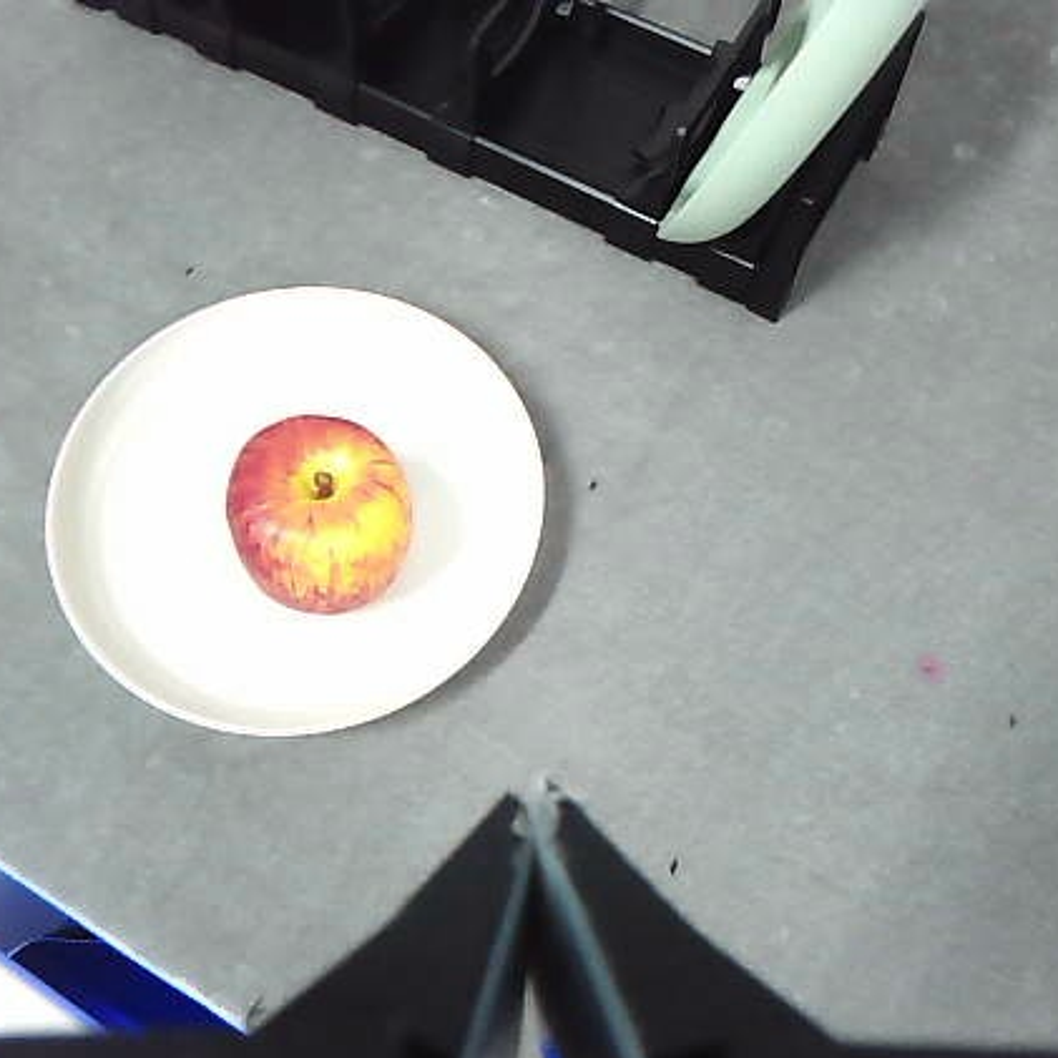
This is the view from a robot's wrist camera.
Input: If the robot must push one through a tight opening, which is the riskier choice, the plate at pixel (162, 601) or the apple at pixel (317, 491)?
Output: The plate.
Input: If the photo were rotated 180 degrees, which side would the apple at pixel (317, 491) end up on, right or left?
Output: Right.
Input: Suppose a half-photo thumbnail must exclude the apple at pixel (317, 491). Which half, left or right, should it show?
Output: Right.
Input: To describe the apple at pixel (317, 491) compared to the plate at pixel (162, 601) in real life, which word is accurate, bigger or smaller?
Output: Smaller.
